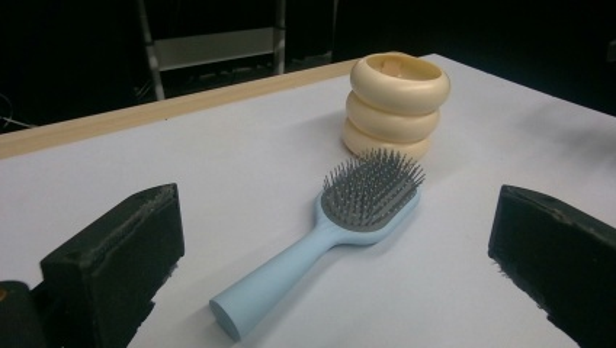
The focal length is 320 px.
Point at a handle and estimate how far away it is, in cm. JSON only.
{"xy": [244, 302], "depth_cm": 18.9}
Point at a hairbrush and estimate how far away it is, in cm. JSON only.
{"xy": [368, 196], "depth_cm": 27.0}
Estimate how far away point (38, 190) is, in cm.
28.2
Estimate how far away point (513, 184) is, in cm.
35.2
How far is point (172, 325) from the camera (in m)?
0.202
